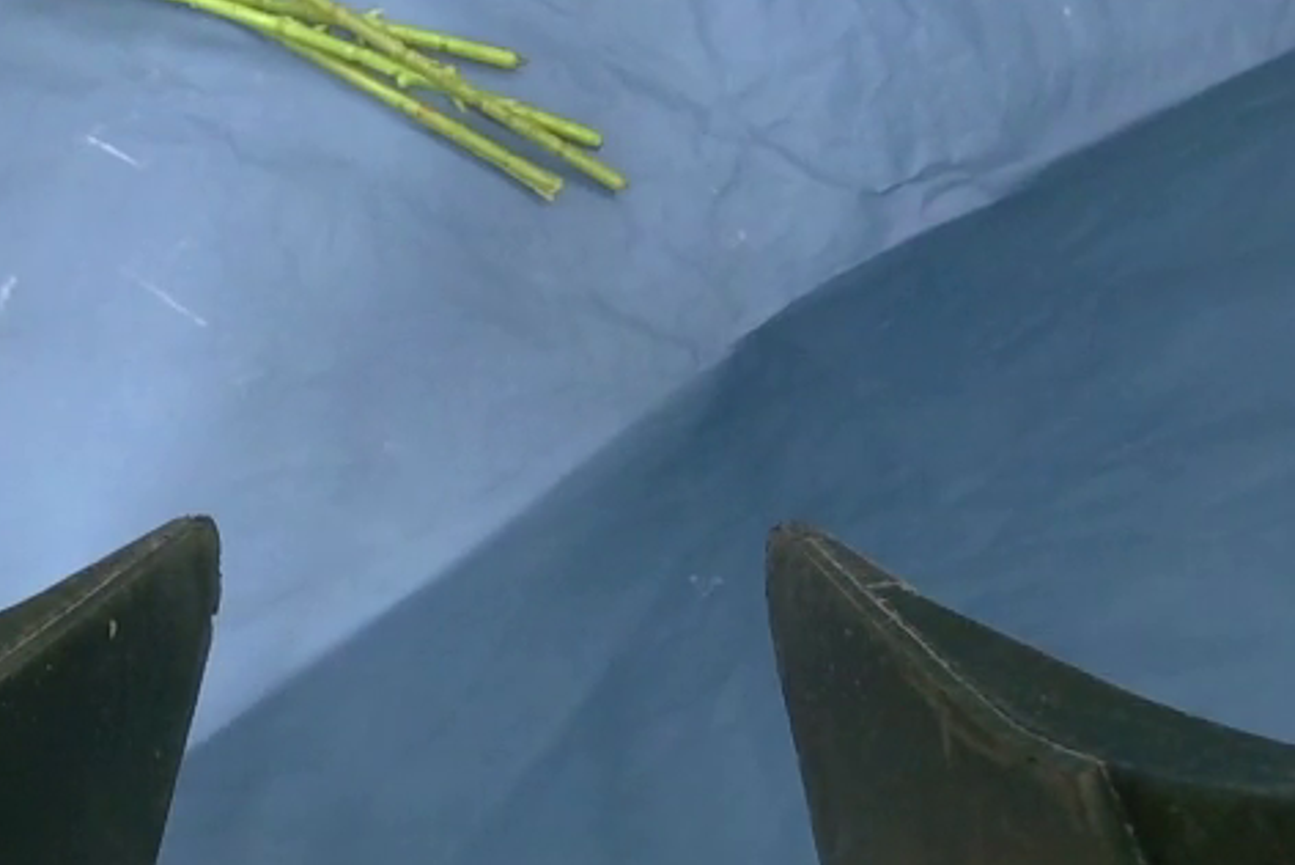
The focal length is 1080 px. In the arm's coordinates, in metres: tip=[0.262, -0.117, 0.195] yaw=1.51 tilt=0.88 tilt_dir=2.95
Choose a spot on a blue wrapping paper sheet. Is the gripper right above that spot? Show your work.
Blue wrapping paper sheet: pixel (83, 273)
Going straight down, the gripper lands at: (422, 473)
Error right in the picture ≈ -0.097 m
Error up in the picture ≈ 0.059 m
Picture right, in the arm's axes = (cos(yaw), sin(yaw)) = (cos(1.51), sin(1.51)) = (0.061, 0.998)
Picture up, in the arm's axes = (-sin(yaw), cos(yaw)) = (-0.998, 0.061)
Move = error right * picture right + error up * picture up = -0.097 * (0.061, 0.998) + 0.059 * (-0.998, 0.061) = (-0.065, -0.093) m
Target = tip + move = (0.262, -0.117) + (-0.065, -0.093) = (0.197, -0.210) m
Distance to move = sqrt((-0.065)^2 + (-0.093)^2) = 0.113 m
Lined up (within 0.02 m)? 0.113 >= 0.02, so no
